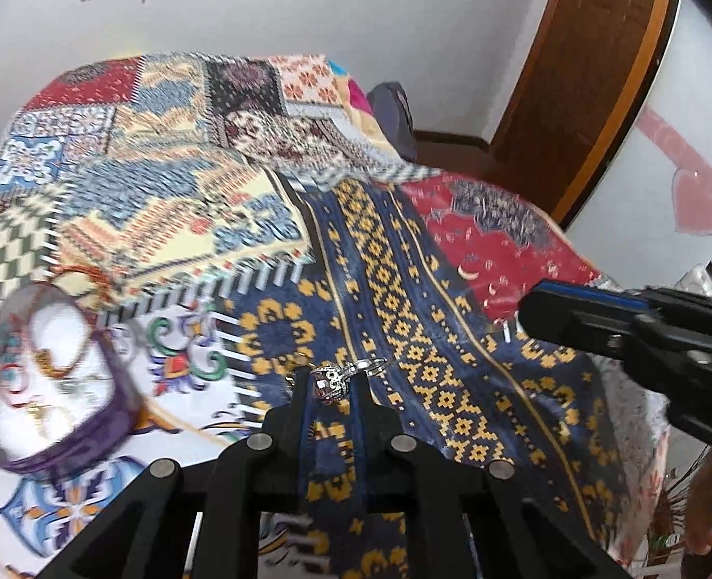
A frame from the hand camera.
Q: How far is the silver charm at (331, 383) from the bed at (385, 289)?
[A] 2.0 inches
[B] 3.5 inches
A: B
Q: which is deeper the silver charm at (331, 383) or the bed at (385, 289)
[A] the silver charm
[B] the bed
A: B
Q: Distance of point (371, 101) from the lens?
[A] 29.3 inches
[B] 16.2 inches
[C] 52.8 inches
A: C
Q: which one is more distant point (284, 340) or point (517, 60)
[A] point (284, 340)
[B] point (517, 60)
A: B
Q: Is point (253, 403) at less than 2 inches from the camera?
[A] No
[B] Yes
A: A
Q: What depth would a depth sensor at the camera report for point (377, 105)?
[A] 31.9 inches
[B] 85.1 inches
[C] 52.1 inches
A: C
Q: How much distance lies between point (253, 403) and point (517, 60), point to point?
[A] 312.1 inches
[B] 89.5 inches
[C] 583.0 inches
[D] 167.1 inches
A: B
